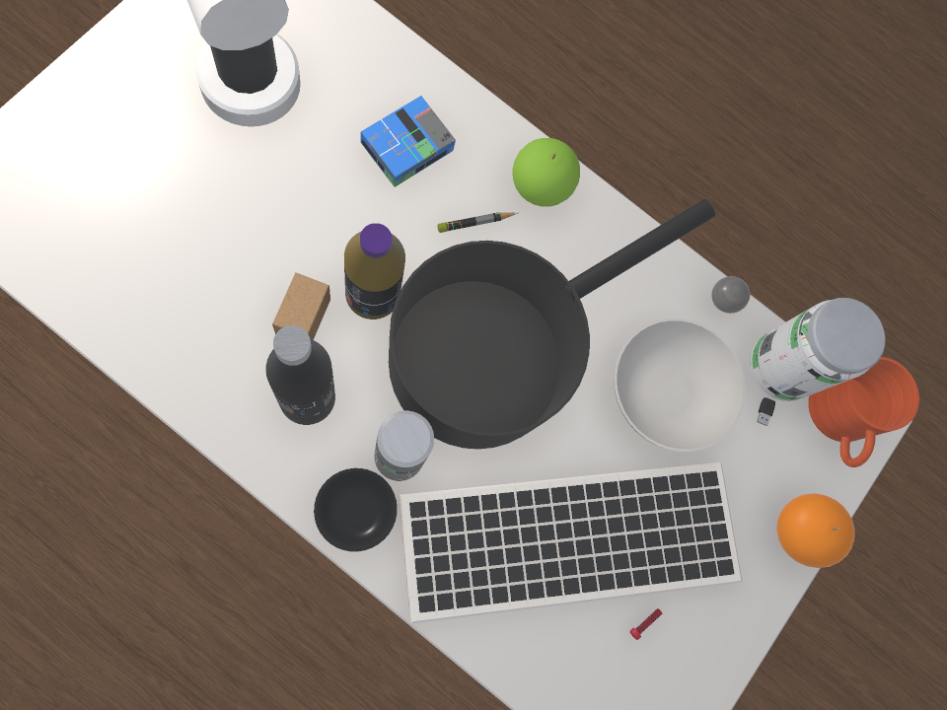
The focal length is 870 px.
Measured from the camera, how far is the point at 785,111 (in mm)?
2165

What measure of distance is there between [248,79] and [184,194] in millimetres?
146

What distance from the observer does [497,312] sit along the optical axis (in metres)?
0.98

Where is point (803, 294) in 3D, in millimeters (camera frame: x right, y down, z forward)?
(780, -143, 2049)

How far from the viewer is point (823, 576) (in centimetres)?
189.1

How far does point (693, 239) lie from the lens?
80.58 inches

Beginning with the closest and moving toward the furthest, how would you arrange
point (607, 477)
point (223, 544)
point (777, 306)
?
1. point (607, 477)
2. point (223, 544)
3. point (777, 306)

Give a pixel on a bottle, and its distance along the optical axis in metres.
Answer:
(373, 271), 0.836 metres

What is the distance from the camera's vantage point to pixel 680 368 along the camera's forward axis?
39.04 inches

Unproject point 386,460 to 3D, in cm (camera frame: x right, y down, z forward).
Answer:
(-8.0, 9.7, 79.9)

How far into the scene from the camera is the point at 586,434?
96.3cm

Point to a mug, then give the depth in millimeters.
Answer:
(874,399), 1008 millimeters

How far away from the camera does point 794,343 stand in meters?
0.90

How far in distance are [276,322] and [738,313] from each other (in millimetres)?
531

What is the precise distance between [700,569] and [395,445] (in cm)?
37.2

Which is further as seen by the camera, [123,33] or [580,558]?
[123,33]

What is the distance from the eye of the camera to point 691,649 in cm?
92.1

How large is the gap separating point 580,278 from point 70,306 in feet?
1.77

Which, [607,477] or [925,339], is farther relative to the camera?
[925,339]
